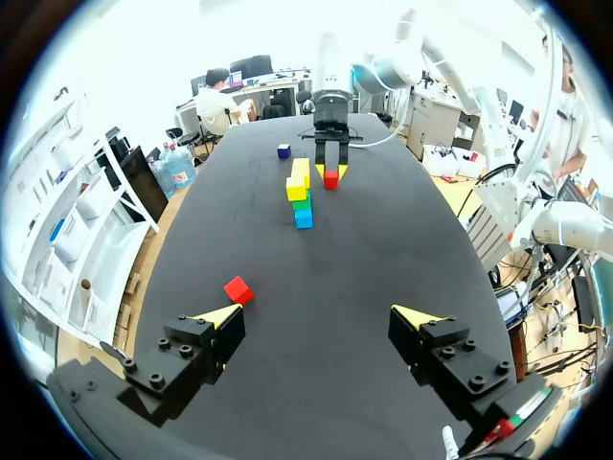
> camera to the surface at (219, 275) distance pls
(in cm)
32 centimeters
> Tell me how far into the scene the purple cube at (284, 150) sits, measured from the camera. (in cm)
54 centimeters
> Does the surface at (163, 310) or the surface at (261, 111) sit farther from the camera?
the surface at (261, 111)
